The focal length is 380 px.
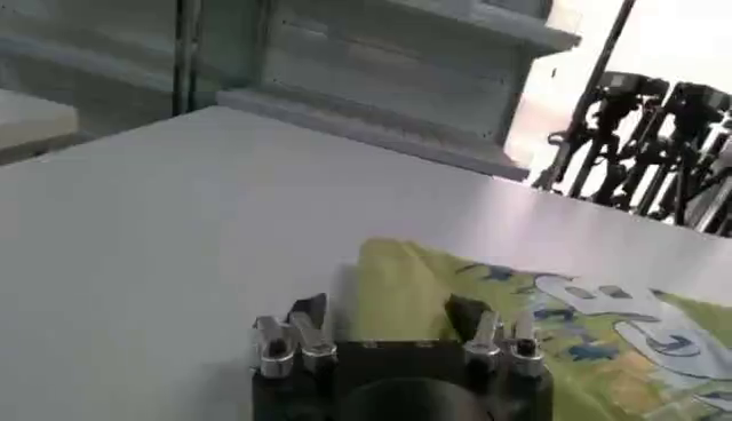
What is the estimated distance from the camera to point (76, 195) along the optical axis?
0.271 m

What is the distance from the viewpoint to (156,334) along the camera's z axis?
177mm

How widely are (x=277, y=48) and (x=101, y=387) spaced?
1.350 meters

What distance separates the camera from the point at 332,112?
1144 millimetres

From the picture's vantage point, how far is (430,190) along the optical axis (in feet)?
1.601

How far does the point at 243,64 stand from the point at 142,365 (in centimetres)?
122.1

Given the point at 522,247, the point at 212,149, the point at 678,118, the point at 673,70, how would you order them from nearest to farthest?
the point at 522,247
the point at 212,149
the point at 678,118
the point at 673,70

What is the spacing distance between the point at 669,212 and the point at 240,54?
1576mm

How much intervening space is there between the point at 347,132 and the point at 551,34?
0.578 metres

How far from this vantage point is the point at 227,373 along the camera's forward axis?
168 mm

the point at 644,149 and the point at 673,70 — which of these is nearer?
the point at 644,149

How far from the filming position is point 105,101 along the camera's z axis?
1382mm

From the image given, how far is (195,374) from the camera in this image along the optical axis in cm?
16.4

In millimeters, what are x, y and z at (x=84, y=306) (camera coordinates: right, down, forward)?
(-138, 44, 182)

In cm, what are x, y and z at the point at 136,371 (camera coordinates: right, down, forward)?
(-9.7, 6.6, 15.8)

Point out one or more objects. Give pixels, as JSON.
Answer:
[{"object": "yellow-green cloth", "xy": [549, 331]}]

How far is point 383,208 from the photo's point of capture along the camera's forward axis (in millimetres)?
392

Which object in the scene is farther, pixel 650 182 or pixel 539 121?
pixel 539 121
